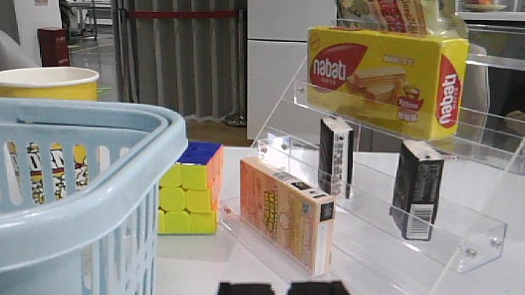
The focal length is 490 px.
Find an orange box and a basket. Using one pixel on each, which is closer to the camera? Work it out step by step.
Orange box: at (393, 82), depth ≈ 47.4 cm
Basket: at (57, 271), depth ≈ 21.9 cm
Compare the depths: 21.9 < 47.4
Answer: basket
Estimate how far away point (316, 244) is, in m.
0.48
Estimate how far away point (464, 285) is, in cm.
49.7
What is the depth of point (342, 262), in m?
0.53
